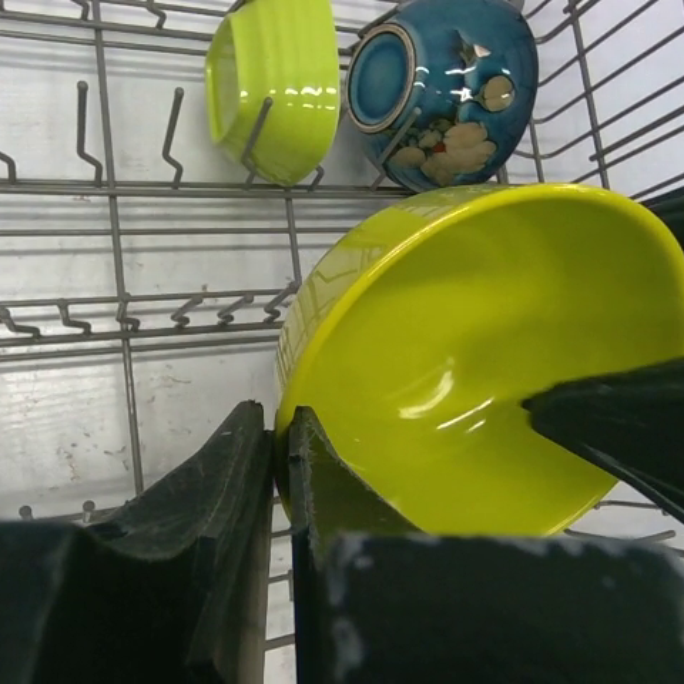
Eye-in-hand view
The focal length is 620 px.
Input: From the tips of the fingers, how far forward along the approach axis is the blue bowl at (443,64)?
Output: Close to 25cm.
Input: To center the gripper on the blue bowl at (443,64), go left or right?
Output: Pretty sure it's right.
